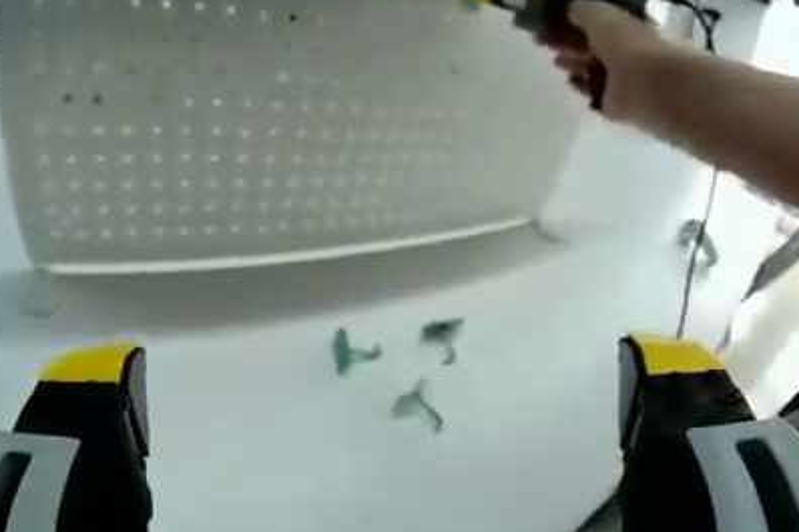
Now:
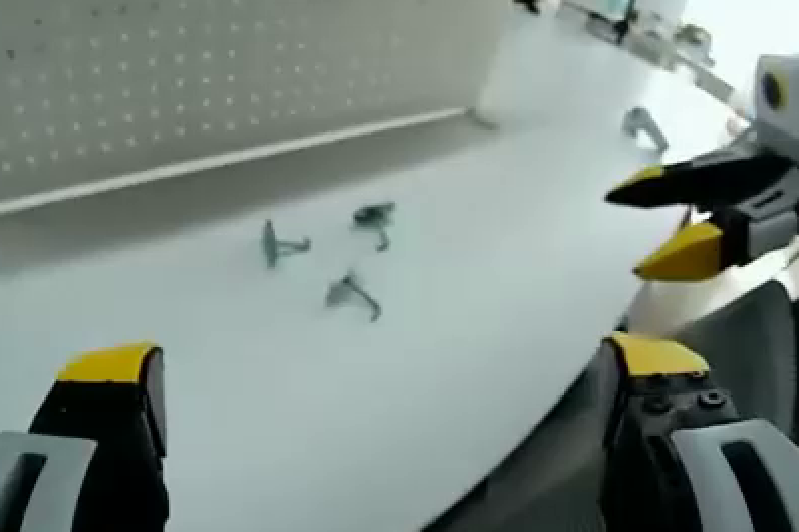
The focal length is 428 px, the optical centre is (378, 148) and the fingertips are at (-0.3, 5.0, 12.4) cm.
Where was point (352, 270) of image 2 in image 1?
[419, 385]
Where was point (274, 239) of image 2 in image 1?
[345, 346]
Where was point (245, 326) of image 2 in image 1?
[313, 429]
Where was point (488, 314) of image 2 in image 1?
[543, 431]
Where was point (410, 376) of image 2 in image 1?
[467, 487]
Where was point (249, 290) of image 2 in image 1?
[317, 393]
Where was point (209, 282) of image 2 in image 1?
[278, 380]
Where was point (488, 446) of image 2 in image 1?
out of view
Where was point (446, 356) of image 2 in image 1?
[502, 470]
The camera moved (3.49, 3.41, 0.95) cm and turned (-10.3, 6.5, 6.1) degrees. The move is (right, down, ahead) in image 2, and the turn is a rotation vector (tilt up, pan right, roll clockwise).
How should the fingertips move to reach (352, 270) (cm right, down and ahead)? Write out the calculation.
Match in image 1: (419, 385)
Lens distortion: too large to triangulate
Depth by eye: about 35.2 cm
Right of the camera: about -2.2 cm
Down from the camera: about 10.4 cm
Offset = (right, down, depth) - fingertips = (-2.2, 10.4, 35.2) - (-0.3, 5.0, 12.4) = (-1.9, 5.4, 22.8) cm
Would closing now pinch that exact spot? no
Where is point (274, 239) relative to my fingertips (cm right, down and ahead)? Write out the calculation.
Match in image 1: (345, 346)
Lens distortion: too large to triangulate
Depth by eye: about 34.1 cm
Right of the camera: about -8.6 cm
Down from the camera: about 7.6 cm
Offset = (right, down, depth) - fingertips = (-8.6, 7.6, 34.1) - (-0.3, 5.0, 12.4) = (-8.3, 2.6, 21.7) cm
Would closing now pinch that exact spot? no
